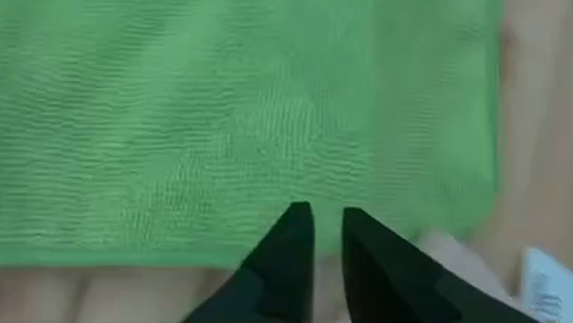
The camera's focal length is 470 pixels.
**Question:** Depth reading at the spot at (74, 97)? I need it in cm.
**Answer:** approx. 13.5 cm

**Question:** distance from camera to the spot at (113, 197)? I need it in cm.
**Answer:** approx. 13.5 cm

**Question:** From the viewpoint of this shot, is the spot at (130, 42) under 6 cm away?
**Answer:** no

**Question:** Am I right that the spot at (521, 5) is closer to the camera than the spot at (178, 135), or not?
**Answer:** no

